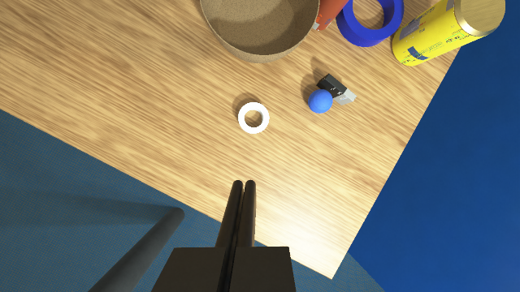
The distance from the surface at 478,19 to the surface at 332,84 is 18.8 cm.
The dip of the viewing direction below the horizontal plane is 84 deg.
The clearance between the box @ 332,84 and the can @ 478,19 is 12.3 cm.
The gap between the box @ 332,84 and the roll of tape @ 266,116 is 10.2 cm.
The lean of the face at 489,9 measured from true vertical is 90 deg.
